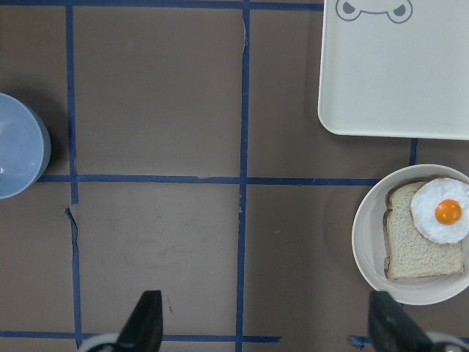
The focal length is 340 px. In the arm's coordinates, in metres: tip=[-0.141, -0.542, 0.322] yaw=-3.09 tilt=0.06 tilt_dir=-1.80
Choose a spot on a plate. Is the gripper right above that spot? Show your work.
Plate: at (421, 291)
Where the gripper would land: (243, 204)
Offset right in the image ≈ 0.250 m
Offset up in the image ≈ -0.130 m
Image right, in the arm's axes = (cos(yaw), sin(yaw)) = (cos(-3.09), sin(-3.09)) = (-0.999, -0.052)
Image up, in the arm's axes = (-sin(yaw), cos(yaw)) = (0.052, -0.999)
Move = offset right * image right + offset up * image up = 0.250 * (-0.999, -0.052) + (-0.130) * (0.052, -0.999) = (-0.257, 0.117) m
Goal = tip + move = (-0.141, -0.542) + (-0.257, 0.117) = (-0.398, -0.425) m
Length of the move = sqrt((-0.257)^2 + 0.117^2) = 0.282 m
Lined up (within 0.02 m)? 0.282 >= 0.02, so no
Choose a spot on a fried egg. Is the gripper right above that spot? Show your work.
Fried egg: at (440, 203)
Where the gripper would land: (243, 204)
Offset right in the image ≈ 0.266 m
Offset up in the image ≈ -0.002 m
Image right, in the arm's axes = (cos(yaw), sin(yaw)) = (cos(-3.09), sin(-3.09)) = (-0.999, -0.052)
Image up, in the arm's axes = (-sin(yaw), cos(yaw)) = (0.052, -0.999)
Move = offset right * image right + offset up * image up = 0.266 * (-0.999, -0.052) + (-0.002) * (0.052, -0.999) = (-0.266, -0.012) m
Goal = tip + move = (-0.141, -0.542) + (-0.266, -0.012) = (-0.407, -0.554) m
Length of the move = sqrt((-0.266)^2 + (-0.012)^2) = 0.266 m
Lined up (within 0.02 m)? 0.266 >= 0.02, so no
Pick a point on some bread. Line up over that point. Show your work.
Bread: at (412, 256)
Where the gripper would land: (243, 204)
Offset right in the image ≈ 0.233 m
Offset up in the image ≈ -0.076 m
Image right, in the arm's axes = (cos(yaw), sin(yaw)) = (cos(-3.09), sin(-3.09)) = (-0.999, -0.052)
Image up, in the arm's axes = (-sin(yaw), cos(yaw)) = (0.052, -0.999)
Move = offset right * image right + offset up * image up = 0.233 * (-0.999, -0.052) + (-0.076) * (0.052, -0.999) = (-0.237, 0.064) m
Goal = tip + move = (-0.141, -0.542) + (-0.237, 0.064) = (-0.378, -0.478) m
Length of the move = sqrt((-0.237)^2 + 0.064^2) = 0.245 m
Lined up before the move (within 0.02 m)? 0.245 >= 0.02, so no
